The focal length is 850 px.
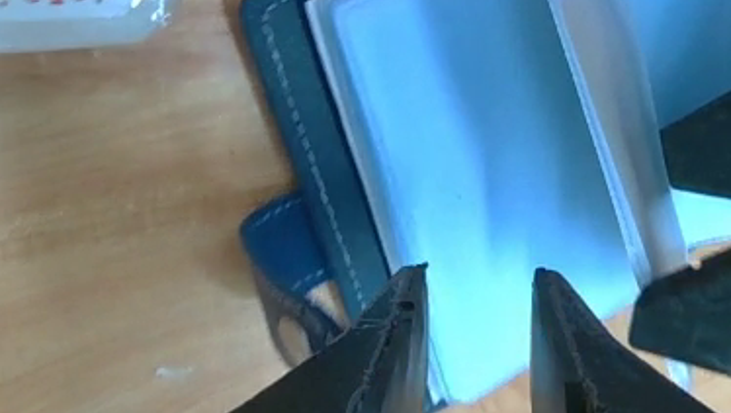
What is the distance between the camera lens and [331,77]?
0.167 m

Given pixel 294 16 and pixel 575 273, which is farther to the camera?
pixel 575 273

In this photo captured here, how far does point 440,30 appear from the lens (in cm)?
17.2

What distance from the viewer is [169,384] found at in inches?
6.91

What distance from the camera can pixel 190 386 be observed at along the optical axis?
6.98 inches

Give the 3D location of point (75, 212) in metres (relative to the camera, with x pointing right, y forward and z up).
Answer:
(-0.051, 0.160, -0.001)

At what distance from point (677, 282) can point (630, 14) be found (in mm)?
70

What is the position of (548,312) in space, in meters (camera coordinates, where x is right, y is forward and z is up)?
(0.026, 0.117, -0.015)

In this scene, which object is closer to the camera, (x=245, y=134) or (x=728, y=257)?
(x=728, y=257)

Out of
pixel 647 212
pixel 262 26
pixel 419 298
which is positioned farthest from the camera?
pixel 647 212

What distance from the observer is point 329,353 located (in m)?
0.104

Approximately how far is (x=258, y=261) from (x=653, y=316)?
7.8 cm

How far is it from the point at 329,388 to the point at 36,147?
86 millimetres

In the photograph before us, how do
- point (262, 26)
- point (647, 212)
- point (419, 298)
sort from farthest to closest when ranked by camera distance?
point (647, 212) > point (262, 26) > point (419, 298)

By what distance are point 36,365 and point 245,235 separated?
0.143 feet

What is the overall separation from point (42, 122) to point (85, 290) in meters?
0.032

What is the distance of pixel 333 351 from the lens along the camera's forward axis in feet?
0.345

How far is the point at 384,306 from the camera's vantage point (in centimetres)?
12.1

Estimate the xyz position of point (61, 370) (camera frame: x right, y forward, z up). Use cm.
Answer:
(-5.5, 16.6, -3.0)

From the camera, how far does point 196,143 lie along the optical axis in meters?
0.164

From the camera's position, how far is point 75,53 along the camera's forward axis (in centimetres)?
15.2

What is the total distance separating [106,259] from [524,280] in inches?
3.56

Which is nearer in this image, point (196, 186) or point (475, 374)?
point (196, 186)
